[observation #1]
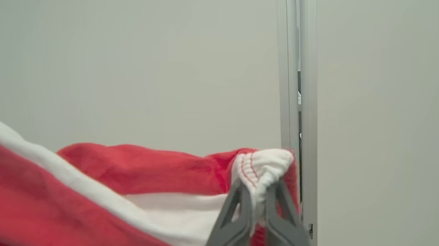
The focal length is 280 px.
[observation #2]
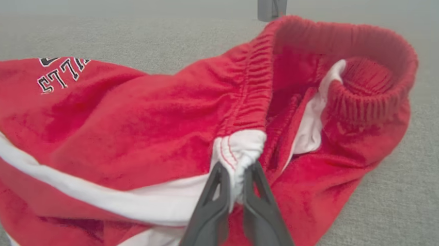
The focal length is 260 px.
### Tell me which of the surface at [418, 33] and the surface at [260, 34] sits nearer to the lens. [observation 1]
The surface at [418, 33]

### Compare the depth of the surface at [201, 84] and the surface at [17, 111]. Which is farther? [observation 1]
The surface at [17, 111]

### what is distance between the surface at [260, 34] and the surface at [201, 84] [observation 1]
Roughly 16.5 centimeters

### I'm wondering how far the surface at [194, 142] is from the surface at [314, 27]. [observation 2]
Roughly 8.4 centimeters

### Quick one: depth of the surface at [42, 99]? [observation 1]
Roughly 83.5 centimeters

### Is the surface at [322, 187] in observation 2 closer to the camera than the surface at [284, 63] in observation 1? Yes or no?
Yes

